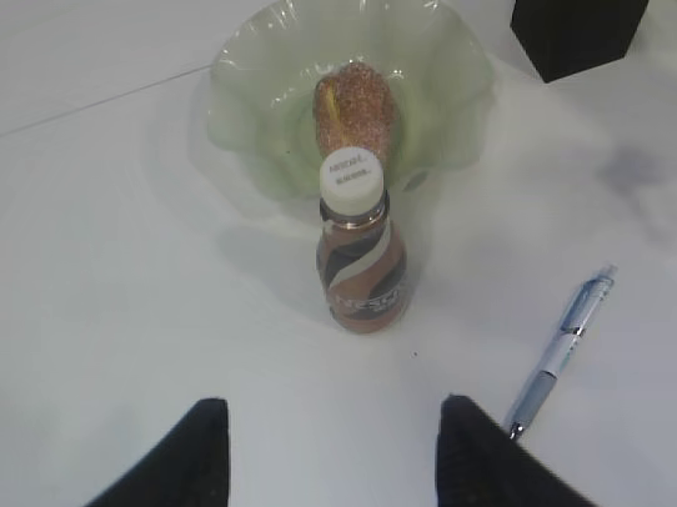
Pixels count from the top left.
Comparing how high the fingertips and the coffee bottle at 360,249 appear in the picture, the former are lower.
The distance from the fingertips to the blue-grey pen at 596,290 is 36 cm.
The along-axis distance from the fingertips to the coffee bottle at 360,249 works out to 22 cm.
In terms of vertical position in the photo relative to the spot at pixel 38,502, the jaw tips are further up.
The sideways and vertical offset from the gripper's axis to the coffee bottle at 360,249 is 2 cm to the right and 3 cm down.
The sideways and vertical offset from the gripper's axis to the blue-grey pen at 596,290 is 19 cm to the right and 9 cm down.
